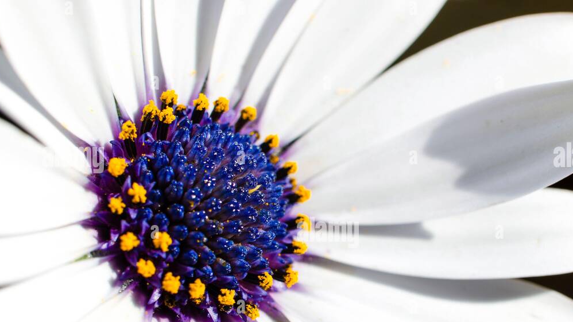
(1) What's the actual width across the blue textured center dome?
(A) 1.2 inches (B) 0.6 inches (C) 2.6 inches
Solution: B
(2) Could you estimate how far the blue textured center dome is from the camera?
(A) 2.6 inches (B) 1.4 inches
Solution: A
